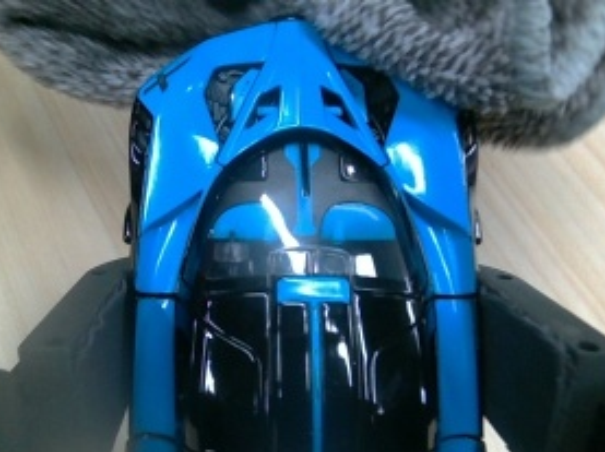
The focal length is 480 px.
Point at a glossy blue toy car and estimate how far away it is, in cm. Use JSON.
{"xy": [300, 223], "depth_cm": 7.6}
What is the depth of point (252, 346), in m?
0.074
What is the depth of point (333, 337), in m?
0.072
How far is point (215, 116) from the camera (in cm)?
8.2
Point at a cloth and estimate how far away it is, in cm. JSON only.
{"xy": [531, 62], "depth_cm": 8.2}
